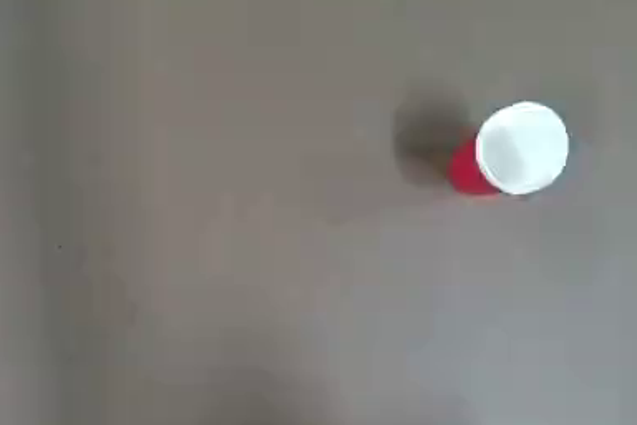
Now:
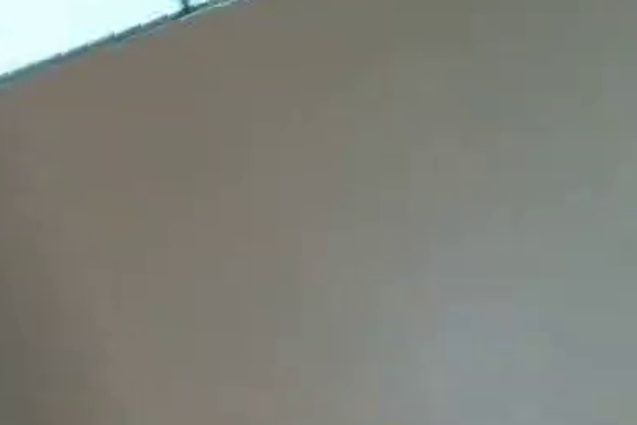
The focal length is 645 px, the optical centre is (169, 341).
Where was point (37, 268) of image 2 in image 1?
[117, 88]
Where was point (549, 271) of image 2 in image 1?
[563, 204]
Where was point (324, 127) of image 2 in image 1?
[397, 25]
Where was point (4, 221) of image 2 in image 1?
[99, 41]
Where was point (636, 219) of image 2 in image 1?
out of view
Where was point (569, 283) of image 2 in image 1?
[578, 219]
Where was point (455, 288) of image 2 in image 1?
[475, 197]
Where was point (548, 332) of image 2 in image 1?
[547, 258]
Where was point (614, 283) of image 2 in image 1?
[619, 229]
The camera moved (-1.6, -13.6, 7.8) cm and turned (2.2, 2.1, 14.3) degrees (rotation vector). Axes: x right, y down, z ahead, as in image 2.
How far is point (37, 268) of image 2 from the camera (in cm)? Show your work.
Same point in image 1: (117, 88)
Lens distortion: small
With the camera's turn undone = (117, 88) rotated by (-2.2, -2.1, -14.3) degrees = (37, 138)
Parallax in y = 138 - 268 = -130 px
Pixels from centre = 138 - 341 = -203 px
Depth = (focal length * move down - pixels from centre * move ahead) / parallax = (645 * (-13.6) - (-203) * 7.8) / (-130) = (-8772 - (-1583.4)) / (-130) = -7188.6 / (-130) = 55.3 cm
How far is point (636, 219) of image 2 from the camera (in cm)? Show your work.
Same point in image 1: out of view, so can't triangulate
Estimated depth ≈ 56.2 cm
